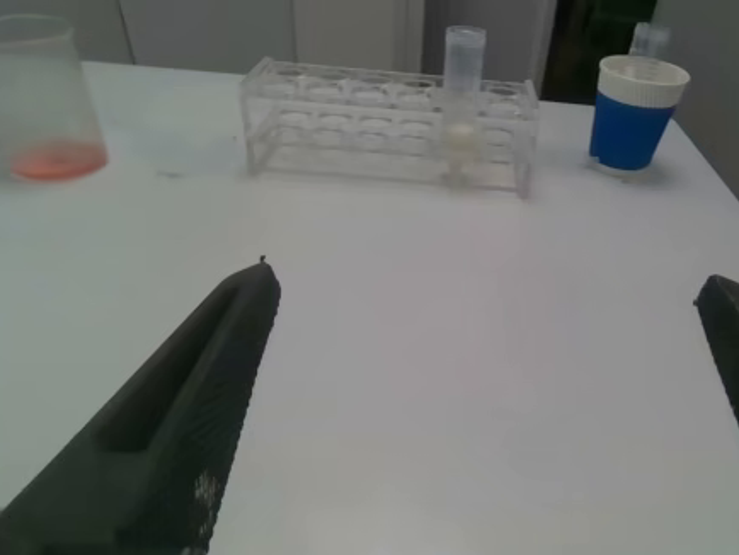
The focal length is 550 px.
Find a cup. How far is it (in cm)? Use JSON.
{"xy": [641, 82], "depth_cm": 45.5}
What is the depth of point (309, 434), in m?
0.272
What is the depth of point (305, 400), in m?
0.288
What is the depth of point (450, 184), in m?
0.476
